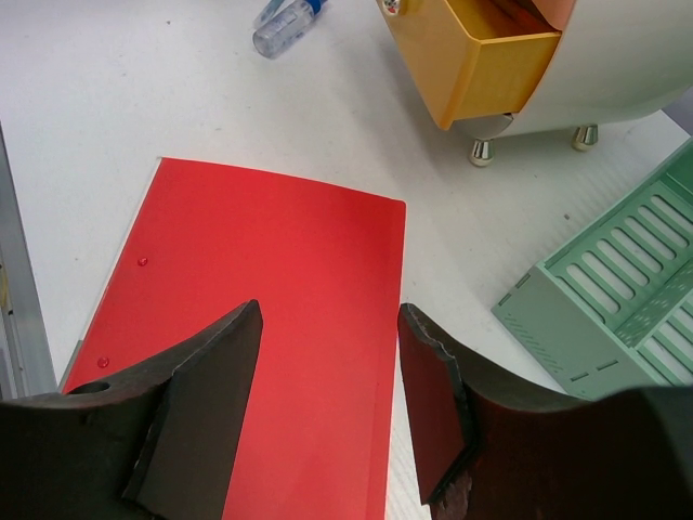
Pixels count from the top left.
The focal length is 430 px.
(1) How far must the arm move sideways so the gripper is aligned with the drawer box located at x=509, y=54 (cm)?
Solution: right by 11.8
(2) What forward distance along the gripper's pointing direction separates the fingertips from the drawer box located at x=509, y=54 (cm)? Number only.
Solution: 21.7
